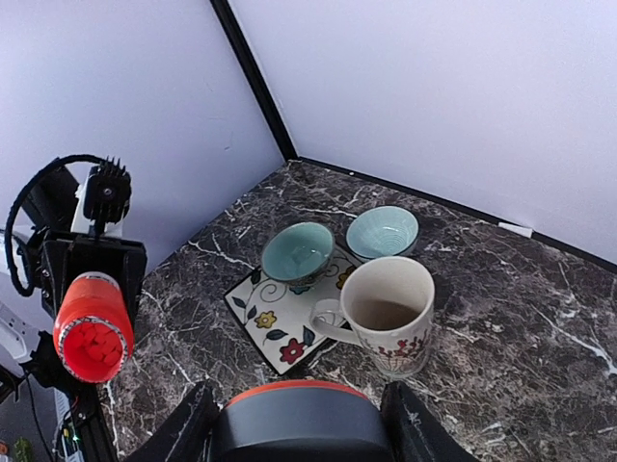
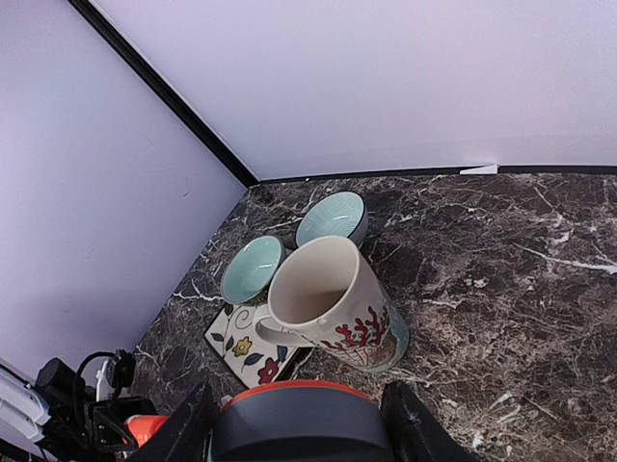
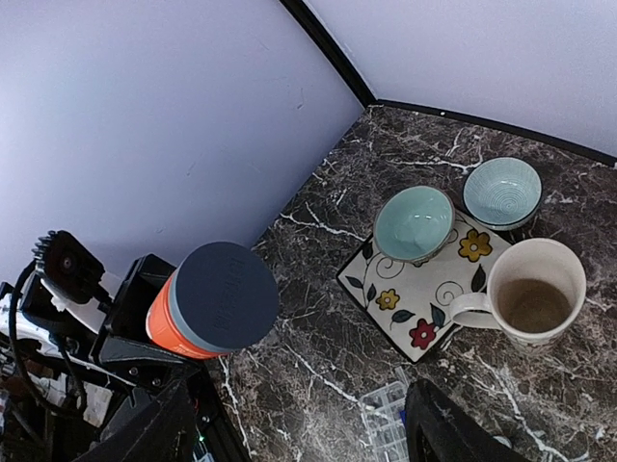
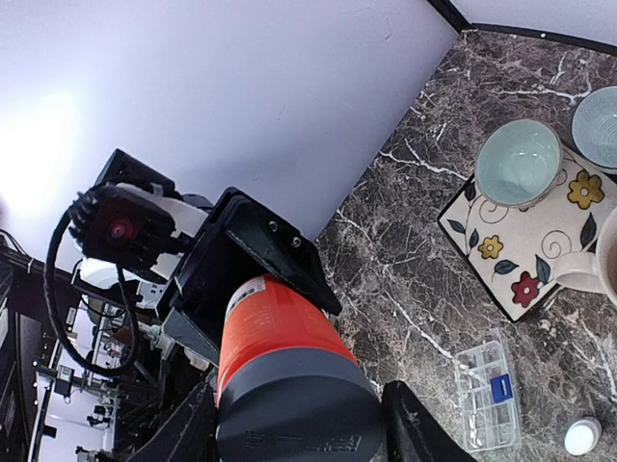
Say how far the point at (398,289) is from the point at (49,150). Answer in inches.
29.1 in.
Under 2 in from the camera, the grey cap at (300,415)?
No.
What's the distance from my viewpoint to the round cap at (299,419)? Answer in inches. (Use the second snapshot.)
2.6 in.
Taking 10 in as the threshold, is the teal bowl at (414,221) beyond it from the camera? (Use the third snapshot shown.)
Yes.
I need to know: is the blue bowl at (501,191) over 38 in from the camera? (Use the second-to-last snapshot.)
No.
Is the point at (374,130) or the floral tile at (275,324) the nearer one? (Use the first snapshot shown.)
The floral tile at (275,324).
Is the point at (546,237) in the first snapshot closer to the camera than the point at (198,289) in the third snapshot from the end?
Yes.
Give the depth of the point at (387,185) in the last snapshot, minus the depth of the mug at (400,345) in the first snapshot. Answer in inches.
12.9 in.
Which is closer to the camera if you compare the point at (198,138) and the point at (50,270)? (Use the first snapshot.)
The point at (50,270).
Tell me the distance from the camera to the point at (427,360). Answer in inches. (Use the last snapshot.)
16.2 in.
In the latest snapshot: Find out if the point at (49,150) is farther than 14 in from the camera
Yes.
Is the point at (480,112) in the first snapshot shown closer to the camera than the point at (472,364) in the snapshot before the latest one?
No.
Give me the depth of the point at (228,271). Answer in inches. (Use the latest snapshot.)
7.7 in.
